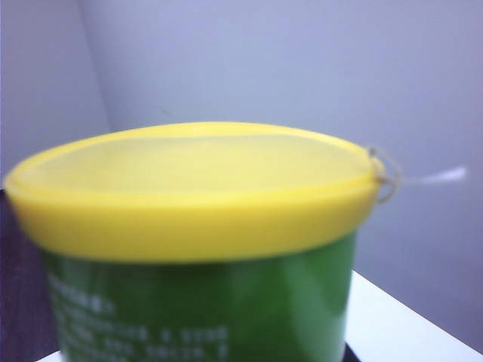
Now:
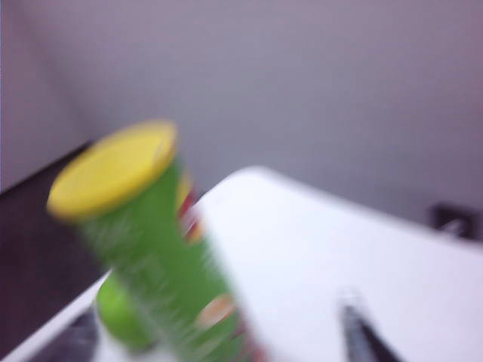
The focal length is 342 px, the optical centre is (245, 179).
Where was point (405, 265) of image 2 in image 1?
out of view
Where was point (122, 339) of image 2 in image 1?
out of view
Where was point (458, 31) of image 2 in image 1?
out of view
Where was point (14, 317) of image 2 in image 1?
out of view
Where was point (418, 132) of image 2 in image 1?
out of view
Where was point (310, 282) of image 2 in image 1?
out of view
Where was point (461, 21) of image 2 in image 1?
out of view
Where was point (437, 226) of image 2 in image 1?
out of view
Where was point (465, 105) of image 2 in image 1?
out of view
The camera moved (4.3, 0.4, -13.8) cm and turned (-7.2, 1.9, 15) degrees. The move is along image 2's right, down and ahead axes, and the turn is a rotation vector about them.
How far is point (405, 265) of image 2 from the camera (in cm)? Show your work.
Same point in image 1: out of view, so can't triangulate
Depth by eye ≈ 32.6 cm
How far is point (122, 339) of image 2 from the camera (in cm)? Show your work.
Same point in image 1: out of view, so can't triangulate
Depth by eye ≈ 32.0 cm
